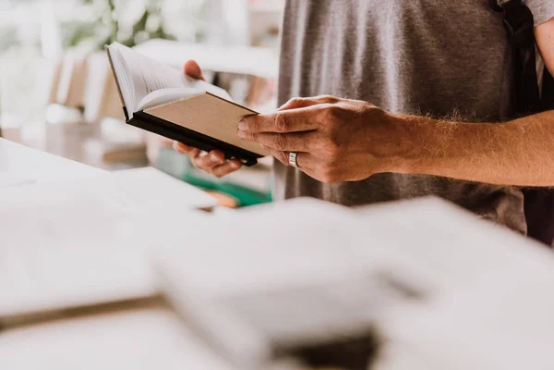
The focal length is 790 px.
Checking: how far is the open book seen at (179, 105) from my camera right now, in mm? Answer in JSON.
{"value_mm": 772}
